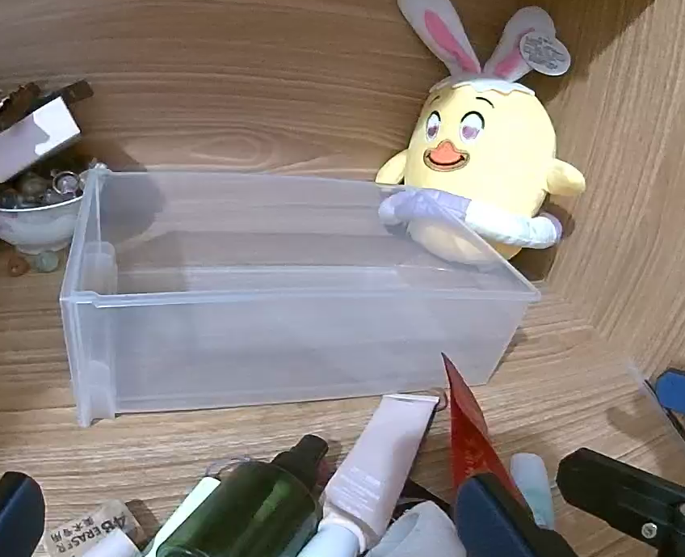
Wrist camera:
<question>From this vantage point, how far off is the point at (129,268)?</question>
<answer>34.2 cm</answer>
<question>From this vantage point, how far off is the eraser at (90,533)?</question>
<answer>16.2 cm</answer>
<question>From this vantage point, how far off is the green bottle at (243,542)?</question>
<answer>14.3 cm</answer>
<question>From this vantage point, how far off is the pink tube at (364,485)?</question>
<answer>20.7 cm</answer>
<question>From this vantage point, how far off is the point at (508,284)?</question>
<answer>30.5 cm</answer>
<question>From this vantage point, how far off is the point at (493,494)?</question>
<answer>9.4 cm</answer>
